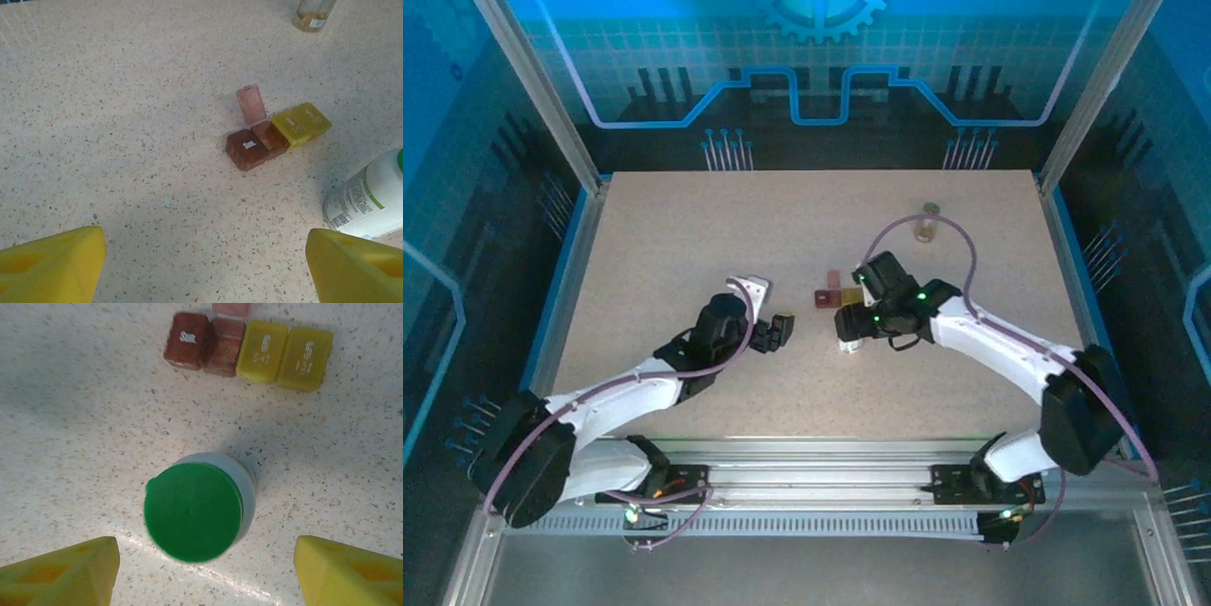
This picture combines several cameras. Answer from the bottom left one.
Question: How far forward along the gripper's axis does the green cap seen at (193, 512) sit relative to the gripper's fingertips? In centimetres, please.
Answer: approx. 0.7 centimetres

